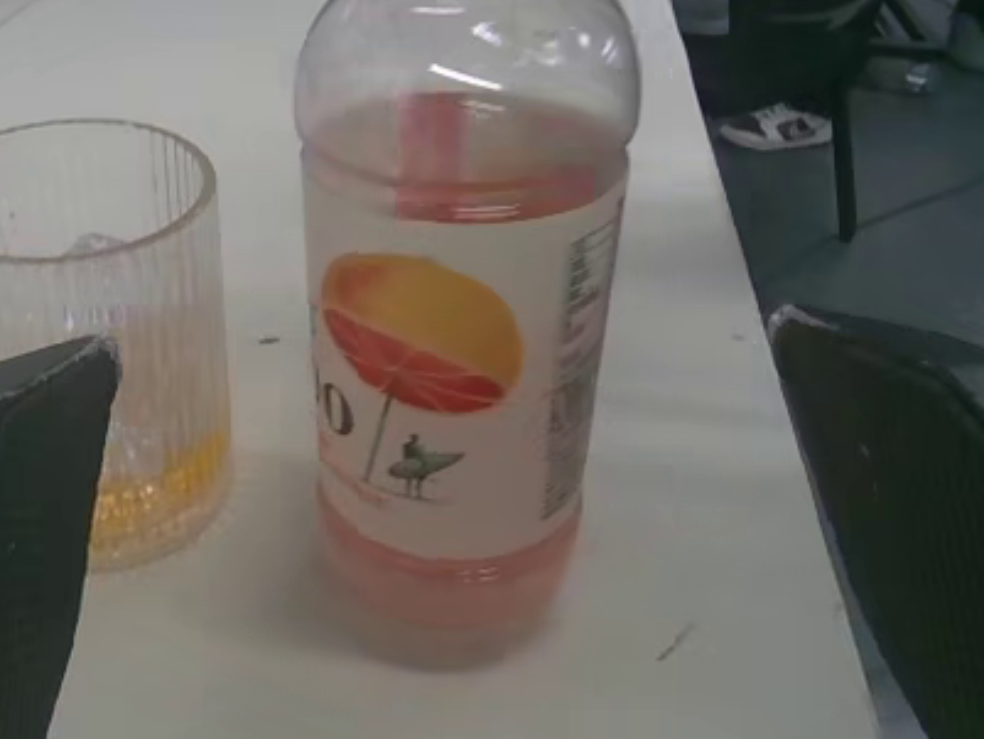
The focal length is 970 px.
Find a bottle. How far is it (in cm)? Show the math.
Pixel: (469, 92)
Endpoints: (303, 156), (621, 203)
Apparent span = sqrt((621 - 303)^2 + (203 - 156)^2) = 321 px
Actual span: about 5.8 cm
Distance = focal length * actual span / apparent span = 970 * 5.8 / 321 = 17.5 cm
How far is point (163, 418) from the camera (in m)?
0.227
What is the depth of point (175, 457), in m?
0.236
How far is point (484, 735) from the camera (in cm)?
20.4
